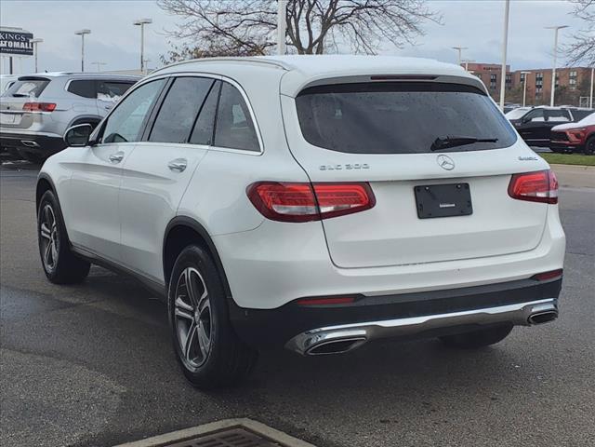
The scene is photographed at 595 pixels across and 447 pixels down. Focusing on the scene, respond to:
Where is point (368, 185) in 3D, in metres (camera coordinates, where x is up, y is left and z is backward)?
(0.18, -0.33, -3.84)

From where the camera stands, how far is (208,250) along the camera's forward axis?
14.0 ft

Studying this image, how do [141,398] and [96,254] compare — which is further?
[96,254]

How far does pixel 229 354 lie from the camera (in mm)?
4172

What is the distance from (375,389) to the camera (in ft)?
14.7

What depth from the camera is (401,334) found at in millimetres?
3867

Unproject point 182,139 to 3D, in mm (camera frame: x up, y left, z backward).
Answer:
(500, 683, -4859)

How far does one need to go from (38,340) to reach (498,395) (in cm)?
298

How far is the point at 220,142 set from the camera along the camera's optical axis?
446cm

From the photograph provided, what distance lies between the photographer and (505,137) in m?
4.38

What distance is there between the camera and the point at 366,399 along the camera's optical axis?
14.2 ft

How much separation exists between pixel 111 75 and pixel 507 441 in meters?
14.4

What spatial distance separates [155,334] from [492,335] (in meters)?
2.23

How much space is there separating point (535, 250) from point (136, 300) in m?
3.48

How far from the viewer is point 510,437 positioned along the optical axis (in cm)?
382

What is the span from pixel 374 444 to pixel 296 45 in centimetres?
2801

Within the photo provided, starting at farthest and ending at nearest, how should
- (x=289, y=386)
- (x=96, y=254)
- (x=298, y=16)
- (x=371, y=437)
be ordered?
(x=298, y=16), (x=96, y=254), (x=289, y=386), (x=371, y=437)

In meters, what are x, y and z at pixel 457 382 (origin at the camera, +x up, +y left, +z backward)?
(-0.89, -0.90, -4.61)

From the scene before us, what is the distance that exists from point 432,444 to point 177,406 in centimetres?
134

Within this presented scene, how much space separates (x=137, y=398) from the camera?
4.36m

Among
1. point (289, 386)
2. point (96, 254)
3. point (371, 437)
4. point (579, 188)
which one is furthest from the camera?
point (579, 188)

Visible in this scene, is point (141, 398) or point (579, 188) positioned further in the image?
point (579, 188)

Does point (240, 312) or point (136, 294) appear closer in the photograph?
point (240, 312)
